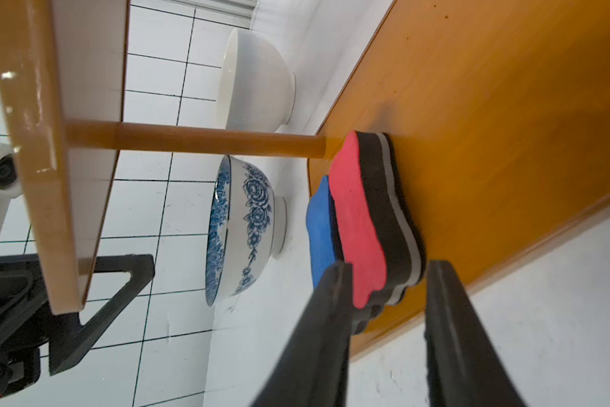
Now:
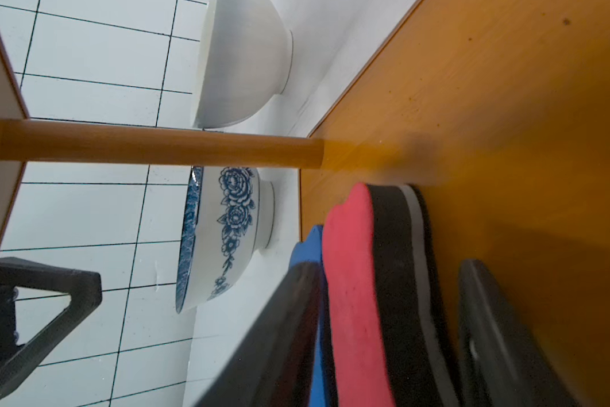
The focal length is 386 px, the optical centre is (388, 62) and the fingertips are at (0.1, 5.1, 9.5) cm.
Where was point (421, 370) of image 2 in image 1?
[389, 217]
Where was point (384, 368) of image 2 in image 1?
[372, 227]
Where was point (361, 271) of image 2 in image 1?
[354, 178]
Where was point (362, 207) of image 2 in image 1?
[353, 145]
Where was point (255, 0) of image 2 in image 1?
[264, 47]
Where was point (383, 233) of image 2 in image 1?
[365, 154]
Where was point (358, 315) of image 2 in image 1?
[353, 207]
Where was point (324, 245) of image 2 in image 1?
[330, 180]
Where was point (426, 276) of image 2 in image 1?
[392, 175]
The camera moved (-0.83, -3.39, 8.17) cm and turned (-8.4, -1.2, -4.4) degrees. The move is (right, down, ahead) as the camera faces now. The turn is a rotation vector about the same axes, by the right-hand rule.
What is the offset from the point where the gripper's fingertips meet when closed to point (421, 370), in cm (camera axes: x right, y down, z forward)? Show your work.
Match in image 1: (389, 217)
Lens distortion: small
Without the rotation = (389, 217) rotated by (8.4, 1.2, 4.4) degrees = (388, 155)
Shift in y = 155 - 370 = -215 px
Pixels from centre = 155 - 62 = 93 px
Depth = (focal length * move down - pixels from centre * move ahead) / shift = (386 * (-3.39) - 93 * 8.17) / (-215) = (-1308.54 - 759.81) / (-215) = -2068.35 / (-215) = 9.6 cm
Right of the camera: about 0.8 cm
Down from the camera: about 7.2 cm
From the fingertips = (right, down, depth) - fingertips = (0.8, 7.2, 9.6) - (0.1, 5.1, 9.5) = (0.7, 2.1, 0.1) cm
Between the fingers? no
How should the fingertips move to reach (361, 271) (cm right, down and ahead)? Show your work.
Match in image 1: (354, 178)
Lens distortion: small
Without the rotation = (354, 178) rotated by (8.4, 1.2, 4.4) degrees = (357, 116)
Shift in y = 116 - 271 = -155 px
Pixels from centre = 116 - 62 = 54 px
Depth = (focal length * move down - pixels from centre * move ahead) / shift = (386 * (-3.39) - 54 * 8.17) / (-155) = (-1308.54 - 441.18) / (-155) = -1749.72 / (-155) = 11.3 cm
Right of the camera: about -0.8 cm
Down from the camera: about 5.7 cm
From the fingertips = (right, down, depth) - fingertips = (-0.8, 5.7, 11.3) - (0.1, 5.1, 9.5) = (-0.9, 0.6, 1.8) cm
Between the fingers? maybe
